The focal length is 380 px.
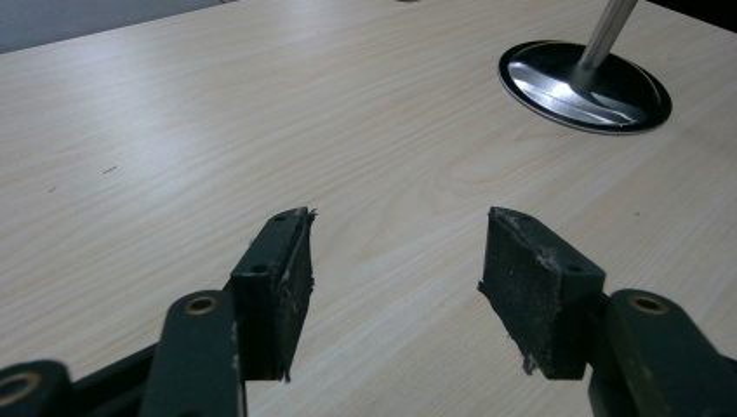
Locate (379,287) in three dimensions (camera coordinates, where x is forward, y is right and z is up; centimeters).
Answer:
(20.0, 0.6, -4.2)

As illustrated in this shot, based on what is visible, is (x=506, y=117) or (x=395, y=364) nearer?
(x=395, y=364)

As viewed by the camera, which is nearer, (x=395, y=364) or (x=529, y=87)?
(x=395, y=364)

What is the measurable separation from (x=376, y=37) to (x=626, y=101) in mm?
233

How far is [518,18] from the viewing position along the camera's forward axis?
16.88 inches

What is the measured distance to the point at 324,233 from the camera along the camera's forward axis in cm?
22.1

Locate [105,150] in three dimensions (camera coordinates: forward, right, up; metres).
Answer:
(0.253, -0.178, 0.040)

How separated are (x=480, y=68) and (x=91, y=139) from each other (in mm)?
321

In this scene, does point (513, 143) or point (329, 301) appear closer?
point (329, 301)

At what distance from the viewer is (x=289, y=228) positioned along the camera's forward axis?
90 millimetres

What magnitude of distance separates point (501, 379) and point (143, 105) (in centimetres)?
30.5

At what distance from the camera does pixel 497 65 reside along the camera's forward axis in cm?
35.3

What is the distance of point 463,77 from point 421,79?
0.04 meters

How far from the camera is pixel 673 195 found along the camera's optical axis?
0.26 m

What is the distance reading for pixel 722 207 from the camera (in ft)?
0.83

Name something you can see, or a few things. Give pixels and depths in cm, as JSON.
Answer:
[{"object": "round steel bowl", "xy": [557, 82], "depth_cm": 32.5}]

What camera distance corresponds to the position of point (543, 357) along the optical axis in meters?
0.07

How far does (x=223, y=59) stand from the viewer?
1.097ft
